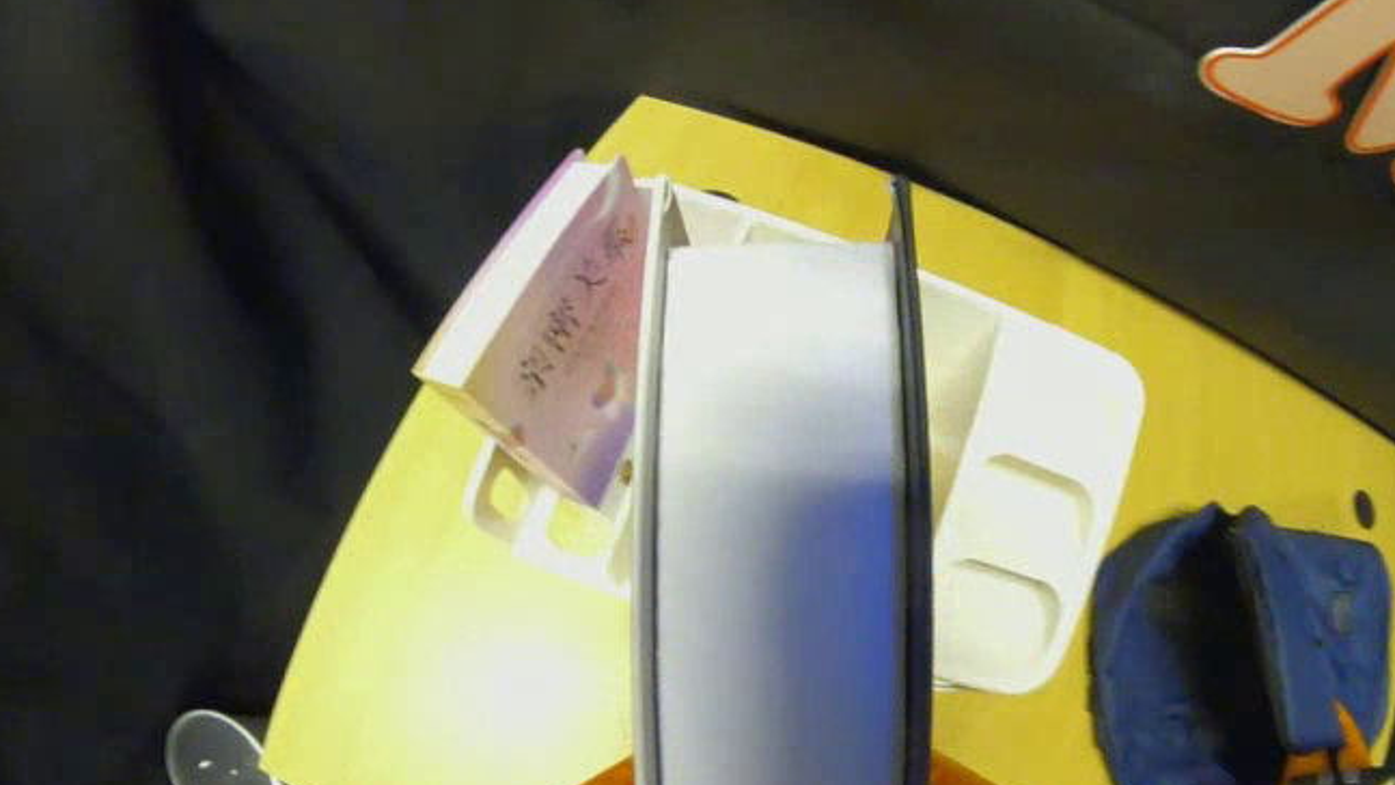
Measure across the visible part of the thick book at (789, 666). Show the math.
Real size ~ 4.2 cm
Edge pixels: (639, 666), (932, 666)
Apparent size = 932 - 639 = 293 px
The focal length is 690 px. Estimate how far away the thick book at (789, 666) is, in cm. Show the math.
Depth = focal length * real size / apparent size = 690 * 4.2 / 293 = 9.9 cm
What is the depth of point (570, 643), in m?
0.445
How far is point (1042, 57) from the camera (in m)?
0.383
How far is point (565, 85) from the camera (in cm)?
52.0
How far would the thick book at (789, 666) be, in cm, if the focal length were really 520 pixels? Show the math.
Depth = focal length * real size / apparent size = 520 * 4.2 / 293 = 7.5 cm
